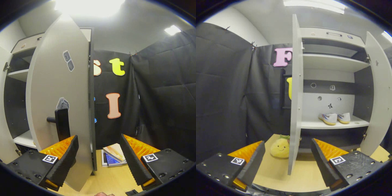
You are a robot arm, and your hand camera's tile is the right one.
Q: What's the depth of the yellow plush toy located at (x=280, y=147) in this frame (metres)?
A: Approximately 0.579 metres.
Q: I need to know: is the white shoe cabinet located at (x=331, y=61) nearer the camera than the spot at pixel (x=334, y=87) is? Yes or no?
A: Yes.
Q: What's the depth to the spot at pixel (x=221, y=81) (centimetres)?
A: Approximately 65.6 centimetres.
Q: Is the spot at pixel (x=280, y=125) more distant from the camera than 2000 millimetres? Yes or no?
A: No.
